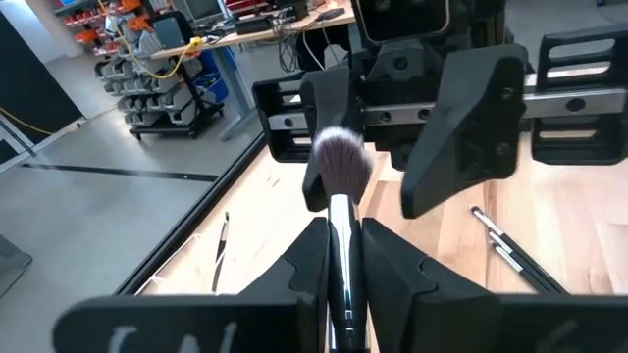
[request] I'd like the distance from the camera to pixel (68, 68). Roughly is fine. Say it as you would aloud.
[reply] thirteen feet
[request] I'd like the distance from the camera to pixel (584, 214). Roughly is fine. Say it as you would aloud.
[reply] one foot
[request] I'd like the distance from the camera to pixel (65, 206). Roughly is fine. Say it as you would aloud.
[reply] eight feet
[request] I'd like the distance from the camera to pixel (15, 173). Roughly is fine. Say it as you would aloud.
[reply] eleven feet
